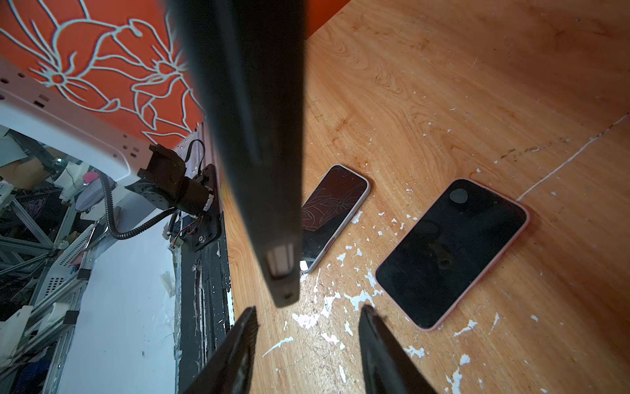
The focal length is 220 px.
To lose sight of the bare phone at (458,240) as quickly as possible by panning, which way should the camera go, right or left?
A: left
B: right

A

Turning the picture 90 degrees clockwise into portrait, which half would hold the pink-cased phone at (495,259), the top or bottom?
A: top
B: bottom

B

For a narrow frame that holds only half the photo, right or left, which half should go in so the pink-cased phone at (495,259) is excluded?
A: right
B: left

B

